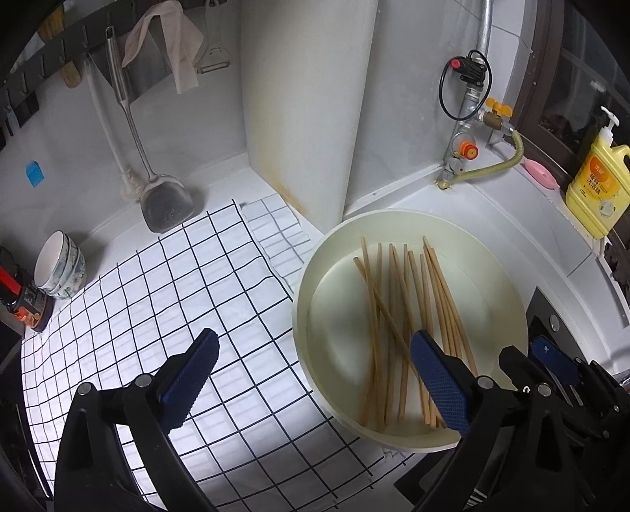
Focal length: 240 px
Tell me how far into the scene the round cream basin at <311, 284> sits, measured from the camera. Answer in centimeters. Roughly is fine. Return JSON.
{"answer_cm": 28}

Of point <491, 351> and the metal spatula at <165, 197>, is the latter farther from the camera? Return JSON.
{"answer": true}

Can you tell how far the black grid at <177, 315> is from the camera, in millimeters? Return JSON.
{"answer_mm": 293}

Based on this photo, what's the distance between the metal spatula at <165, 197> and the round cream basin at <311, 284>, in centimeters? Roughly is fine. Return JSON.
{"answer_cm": 28}

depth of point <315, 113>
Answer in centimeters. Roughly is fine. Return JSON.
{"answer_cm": 25}

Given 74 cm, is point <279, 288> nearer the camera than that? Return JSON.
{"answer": true}

